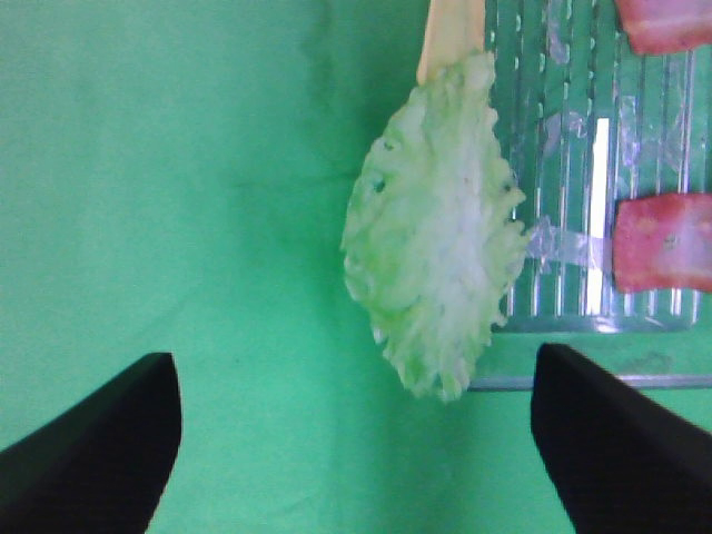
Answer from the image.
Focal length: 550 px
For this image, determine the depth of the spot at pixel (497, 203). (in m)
Approximately 0.23 meters
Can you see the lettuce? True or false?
True
